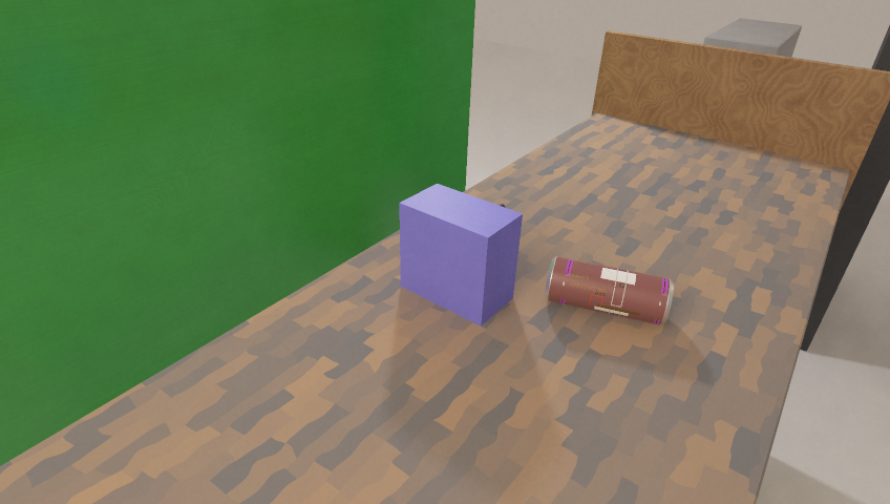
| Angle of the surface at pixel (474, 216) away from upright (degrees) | 90 |
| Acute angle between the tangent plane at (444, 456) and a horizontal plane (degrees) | 0 |
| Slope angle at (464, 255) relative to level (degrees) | 90 |
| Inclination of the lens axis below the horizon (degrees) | 32 |
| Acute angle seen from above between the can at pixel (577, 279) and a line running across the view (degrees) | 19 |
